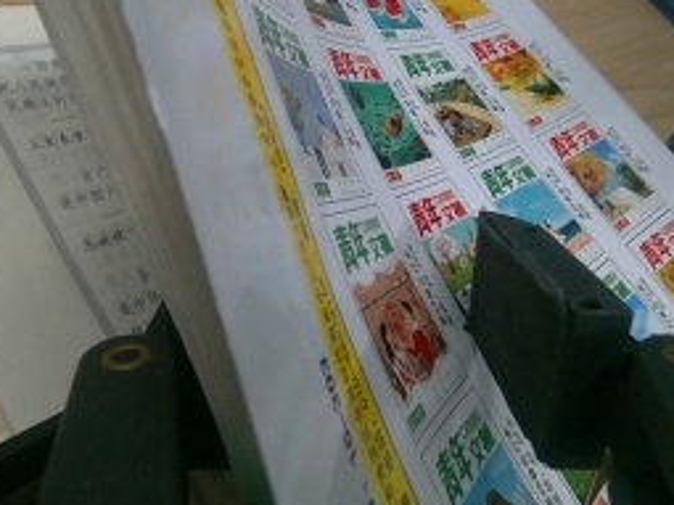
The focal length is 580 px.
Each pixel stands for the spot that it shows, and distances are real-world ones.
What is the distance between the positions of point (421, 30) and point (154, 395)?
5.36 inches

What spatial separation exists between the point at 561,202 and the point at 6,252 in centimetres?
13.3

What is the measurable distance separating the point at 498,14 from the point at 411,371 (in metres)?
0.129

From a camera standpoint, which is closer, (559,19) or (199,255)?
(199,255)

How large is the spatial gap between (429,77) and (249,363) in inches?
4.45

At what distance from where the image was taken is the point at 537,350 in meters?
0.079

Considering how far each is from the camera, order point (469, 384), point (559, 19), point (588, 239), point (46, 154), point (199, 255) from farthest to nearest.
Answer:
point (559, 19)
point (588, 239)
point (46, 154)
point (469, 384)
point (199, 255)

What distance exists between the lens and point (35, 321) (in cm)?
11.1

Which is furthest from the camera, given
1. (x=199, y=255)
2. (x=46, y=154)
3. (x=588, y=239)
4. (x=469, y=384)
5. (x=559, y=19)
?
(x=559, y=19)

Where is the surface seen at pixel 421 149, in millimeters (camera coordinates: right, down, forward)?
(21, -25, 141)

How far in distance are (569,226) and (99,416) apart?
0.127 metres

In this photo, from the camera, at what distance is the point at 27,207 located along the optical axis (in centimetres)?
12.0

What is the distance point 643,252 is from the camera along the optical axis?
0.155m

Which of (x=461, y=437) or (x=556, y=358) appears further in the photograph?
(x=461, y=437)

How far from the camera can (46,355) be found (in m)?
0.109

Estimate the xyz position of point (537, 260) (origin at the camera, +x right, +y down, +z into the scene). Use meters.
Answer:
(0.028, 0.001, 0.083)

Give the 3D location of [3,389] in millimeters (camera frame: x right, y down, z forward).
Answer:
(-62, 25, 104)

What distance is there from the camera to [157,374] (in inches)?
2.54

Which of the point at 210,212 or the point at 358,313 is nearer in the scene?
the point at 210,212

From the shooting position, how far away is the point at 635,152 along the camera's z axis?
17.4 cm

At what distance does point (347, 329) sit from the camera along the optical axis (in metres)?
0.101

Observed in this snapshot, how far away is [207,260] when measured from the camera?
0.063 metres

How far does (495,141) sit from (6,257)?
0.121 metres
